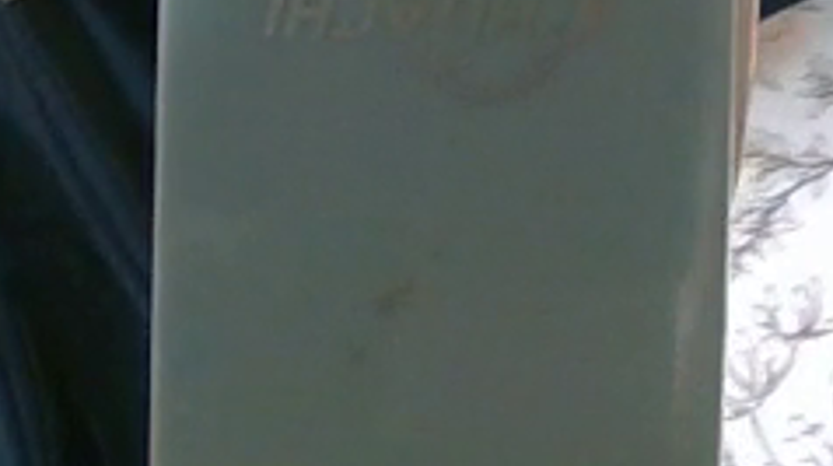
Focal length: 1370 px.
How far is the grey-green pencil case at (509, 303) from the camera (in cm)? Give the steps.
Physical size ≈ 3.0 cm
Edge pixels: (157, 289), (723, 312)
Size in the image = √((723 - 157)² + (312 - 289)²) = 566 px
Distance = focal length · physical size / size in the image = 1370 · 3.0 / 566 = 7.3 cm
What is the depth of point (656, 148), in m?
0.070
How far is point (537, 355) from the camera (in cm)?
7.1
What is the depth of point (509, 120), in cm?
7.1
